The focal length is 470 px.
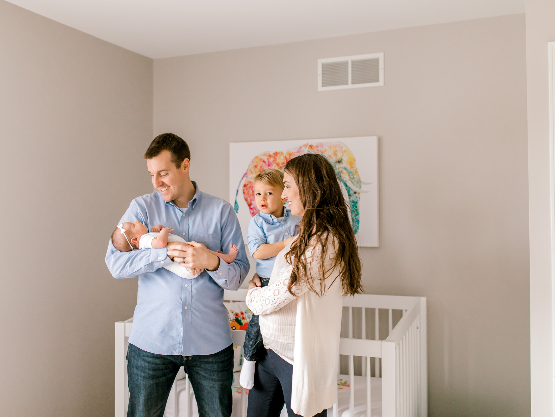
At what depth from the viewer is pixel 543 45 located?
1.75 metres

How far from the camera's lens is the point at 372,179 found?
2.79 metres

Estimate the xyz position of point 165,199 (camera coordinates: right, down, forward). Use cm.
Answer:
(-41, -3, 171)

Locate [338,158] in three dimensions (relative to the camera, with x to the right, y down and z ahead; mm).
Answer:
(368, -300, 2858)

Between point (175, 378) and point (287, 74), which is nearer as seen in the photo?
point (175, 378)

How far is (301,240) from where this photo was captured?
145 centimetres

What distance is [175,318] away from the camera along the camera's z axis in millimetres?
1647

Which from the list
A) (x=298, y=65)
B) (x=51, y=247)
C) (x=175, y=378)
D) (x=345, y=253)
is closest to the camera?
(x=345, y=253)

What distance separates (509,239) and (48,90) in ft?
8.50

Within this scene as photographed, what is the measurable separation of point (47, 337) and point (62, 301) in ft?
0.65

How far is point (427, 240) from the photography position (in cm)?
271

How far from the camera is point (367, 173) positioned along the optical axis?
280cm

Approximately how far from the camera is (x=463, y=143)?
265 centimetres

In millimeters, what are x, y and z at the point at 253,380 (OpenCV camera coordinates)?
(-85, 611, 1683)

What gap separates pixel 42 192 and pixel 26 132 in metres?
0.31

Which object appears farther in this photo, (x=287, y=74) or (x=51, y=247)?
(x=287, y=74)

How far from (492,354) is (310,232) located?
5.65ft

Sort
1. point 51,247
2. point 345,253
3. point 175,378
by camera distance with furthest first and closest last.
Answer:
1. point 51,247
2. point 175,378
3. point 345,253

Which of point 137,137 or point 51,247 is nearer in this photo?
point 51,247

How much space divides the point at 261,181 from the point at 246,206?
1.07m

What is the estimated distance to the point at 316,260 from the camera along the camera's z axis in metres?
1.42

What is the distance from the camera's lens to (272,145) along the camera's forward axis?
3020 millimetres

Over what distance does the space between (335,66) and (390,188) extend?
0.82 meters
